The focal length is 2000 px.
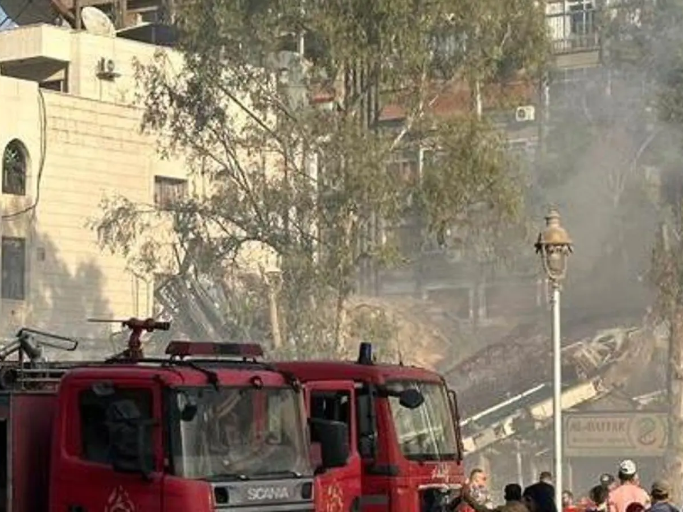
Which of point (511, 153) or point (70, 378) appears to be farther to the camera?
point (511, 153)

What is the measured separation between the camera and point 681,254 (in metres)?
51.7

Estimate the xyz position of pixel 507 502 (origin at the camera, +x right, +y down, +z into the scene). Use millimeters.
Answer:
(1285, 1907, 15484)

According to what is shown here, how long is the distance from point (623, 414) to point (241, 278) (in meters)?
12.5

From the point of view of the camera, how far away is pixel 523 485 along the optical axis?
51132 mm

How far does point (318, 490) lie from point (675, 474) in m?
34.6

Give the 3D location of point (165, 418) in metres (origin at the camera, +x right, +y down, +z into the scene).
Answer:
(-1.28, 1.18, 14.62)

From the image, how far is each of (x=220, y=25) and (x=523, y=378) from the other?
728 inches

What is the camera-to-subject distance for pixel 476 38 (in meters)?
40.6

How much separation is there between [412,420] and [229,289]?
2472cm

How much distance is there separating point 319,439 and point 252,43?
83.4 ft

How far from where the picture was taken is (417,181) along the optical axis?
3982cm

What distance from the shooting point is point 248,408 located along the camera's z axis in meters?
15.1

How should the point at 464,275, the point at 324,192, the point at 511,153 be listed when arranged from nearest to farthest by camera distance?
the point at 324,192
the point at 511,153
the point at 464,275

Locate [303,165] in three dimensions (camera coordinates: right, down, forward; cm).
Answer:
(-77, -184, 4093)

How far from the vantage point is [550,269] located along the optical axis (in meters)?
24.8

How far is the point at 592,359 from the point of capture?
2123 inches

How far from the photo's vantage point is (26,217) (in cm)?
5087

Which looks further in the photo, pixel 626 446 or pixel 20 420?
pixel 626 446

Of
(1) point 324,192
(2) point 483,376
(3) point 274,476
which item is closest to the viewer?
(3) point 274,476

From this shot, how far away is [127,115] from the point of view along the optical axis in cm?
5470

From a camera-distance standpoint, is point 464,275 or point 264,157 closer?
point 264,157

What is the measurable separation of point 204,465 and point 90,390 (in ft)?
3.65
